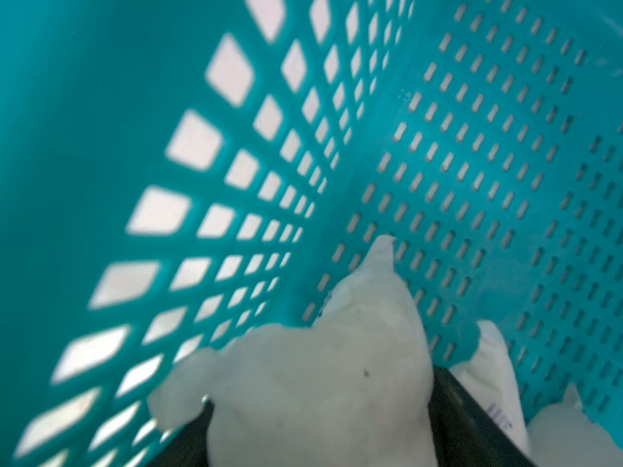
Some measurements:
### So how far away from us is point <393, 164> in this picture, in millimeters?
123 mm

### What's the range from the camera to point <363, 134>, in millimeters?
121 mm

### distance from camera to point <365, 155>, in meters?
0.122 m

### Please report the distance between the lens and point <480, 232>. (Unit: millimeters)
123 mm

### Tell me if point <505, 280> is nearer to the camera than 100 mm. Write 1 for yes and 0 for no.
0

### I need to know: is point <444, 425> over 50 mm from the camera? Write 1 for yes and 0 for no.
1

